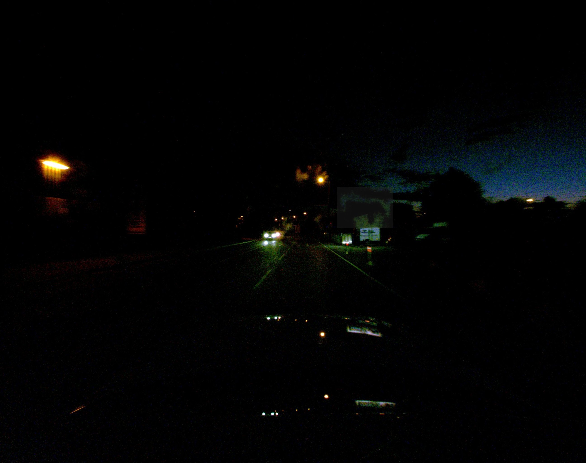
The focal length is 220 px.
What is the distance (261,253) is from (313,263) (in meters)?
5.88

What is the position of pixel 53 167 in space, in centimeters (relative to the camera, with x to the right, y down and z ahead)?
(-1028, -261, 926)

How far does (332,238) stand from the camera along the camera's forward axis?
1318 inches

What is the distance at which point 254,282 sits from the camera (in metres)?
6.55

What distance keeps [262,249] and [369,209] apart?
11649mm

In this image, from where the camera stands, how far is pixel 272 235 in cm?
4092

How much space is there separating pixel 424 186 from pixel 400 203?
1462cm

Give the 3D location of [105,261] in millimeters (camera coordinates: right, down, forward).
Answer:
(-8899, 1403, 10156)

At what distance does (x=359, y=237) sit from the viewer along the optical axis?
74.4 ft

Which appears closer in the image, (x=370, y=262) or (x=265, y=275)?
(x=265, y=275)

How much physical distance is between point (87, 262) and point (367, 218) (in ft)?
69.5

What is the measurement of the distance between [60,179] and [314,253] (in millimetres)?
33854

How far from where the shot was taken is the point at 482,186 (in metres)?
23.9

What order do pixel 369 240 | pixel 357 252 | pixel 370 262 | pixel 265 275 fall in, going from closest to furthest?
pixel 265 275, pixel 370 262, pixel 357 252, pixel 369 240

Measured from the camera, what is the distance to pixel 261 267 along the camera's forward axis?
370 inches

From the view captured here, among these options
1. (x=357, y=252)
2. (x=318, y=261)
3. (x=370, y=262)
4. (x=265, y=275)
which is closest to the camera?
(x=265, y=275)

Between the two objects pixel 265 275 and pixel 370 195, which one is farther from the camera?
pixel 370 195

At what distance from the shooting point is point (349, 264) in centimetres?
1004

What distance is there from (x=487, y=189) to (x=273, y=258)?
2567 cm

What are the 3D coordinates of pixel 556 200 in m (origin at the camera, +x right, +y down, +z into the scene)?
(38.37, -4.35, 32.40)

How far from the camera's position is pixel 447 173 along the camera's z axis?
24336mm

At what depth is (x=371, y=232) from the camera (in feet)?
81.4

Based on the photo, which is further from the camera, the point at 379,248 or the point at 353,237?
the point at 353,237
